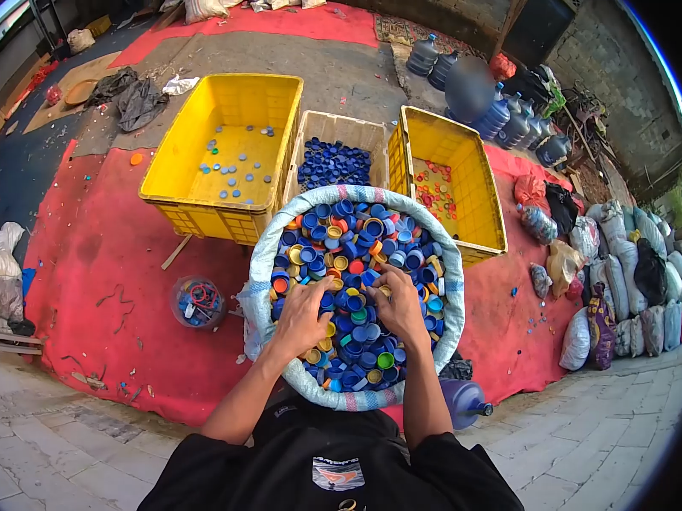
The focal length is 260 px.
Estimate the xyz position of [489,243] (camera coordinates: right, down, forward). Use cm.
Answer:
(60.4, -4.7, 93.9)

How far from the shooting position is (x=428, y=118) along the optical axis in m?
1.022

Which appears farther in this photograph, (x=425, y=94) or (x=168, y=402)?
(x=425, y=94)

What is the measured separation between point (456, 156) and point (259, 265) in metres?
1.201

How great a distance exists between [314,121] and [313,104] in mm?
1064

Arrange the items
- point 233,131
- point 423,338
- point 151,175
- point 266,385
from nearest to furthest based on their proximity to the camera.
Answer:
1. point 266,385
2. point 423,338
3. point 151,175
4. point 233,131

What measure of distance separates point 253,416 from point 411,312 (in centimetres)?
29.7

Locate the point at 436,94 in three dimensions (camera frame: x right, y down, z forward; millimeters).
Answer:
(1017, -1633, 2177)

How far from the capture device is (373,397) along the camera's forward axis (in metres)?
0.428

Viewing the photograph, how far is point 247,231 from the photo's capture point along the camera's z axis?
81.0 cm

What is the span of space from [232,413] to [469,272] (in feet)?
5.299

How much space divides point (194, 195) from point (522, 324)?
2244 millimetres

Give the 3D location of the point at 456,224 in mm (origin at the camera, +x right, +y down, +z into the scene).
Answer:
(578, -152, 1210)

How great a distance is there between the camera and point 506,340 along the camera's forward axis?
1.542 metres

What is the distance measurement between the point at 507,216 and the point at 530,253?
0.383m

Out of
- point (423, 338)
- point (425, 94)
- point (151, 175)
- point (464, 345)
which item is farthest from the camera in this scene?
point (425, 94)

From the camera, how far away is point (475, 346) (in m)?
1.473

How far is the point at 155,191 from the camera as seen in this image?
2.102 ft

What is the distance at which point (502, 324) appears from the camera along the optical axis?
1.580m

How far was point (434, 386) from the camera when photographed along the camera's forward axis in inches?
14.54

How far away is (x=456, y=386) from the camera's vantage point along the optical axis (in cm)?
106.6

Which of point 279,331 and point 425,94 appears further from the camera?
point 425,94
